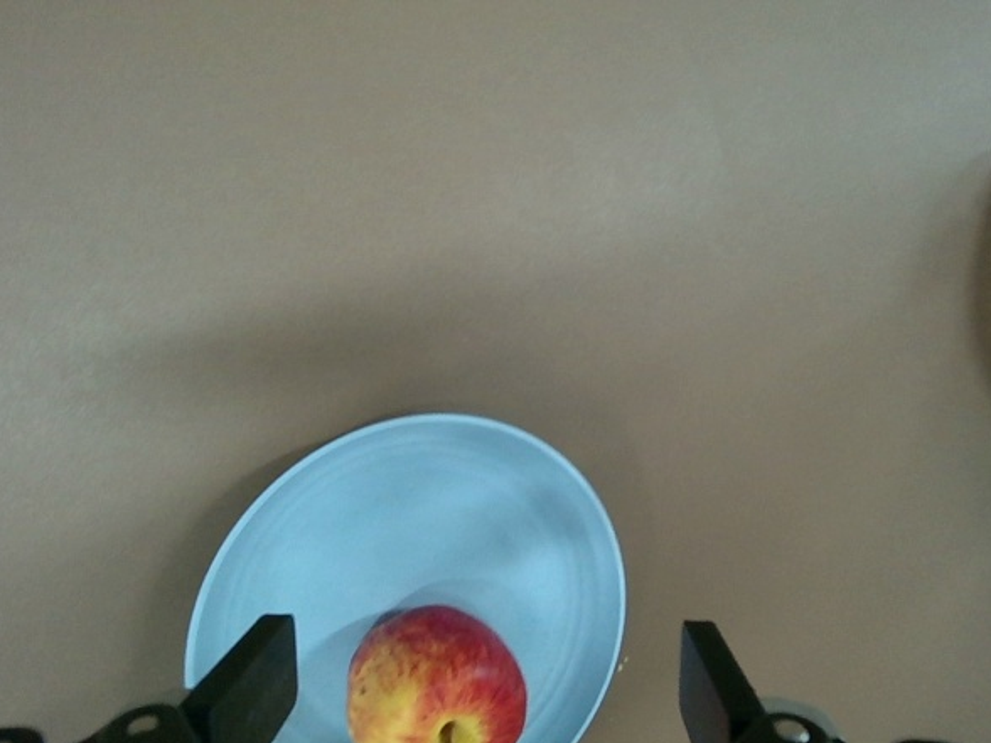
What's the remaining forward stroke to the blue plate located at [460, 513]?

Something like 147 millimeters.

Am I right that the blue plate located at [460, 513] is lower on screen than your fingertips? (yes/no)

No.

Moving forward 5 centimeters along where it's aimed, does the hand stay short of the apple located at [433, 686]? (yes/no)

yes

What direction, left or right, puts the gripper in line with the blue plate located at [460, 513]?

Left, I think.

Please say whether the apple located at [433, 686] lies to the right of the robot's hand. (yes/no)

no

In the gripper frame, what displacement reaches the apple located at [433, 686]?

Move the gripper 27 millimeters left, 51 millimeters down and 82 millimeters forward.

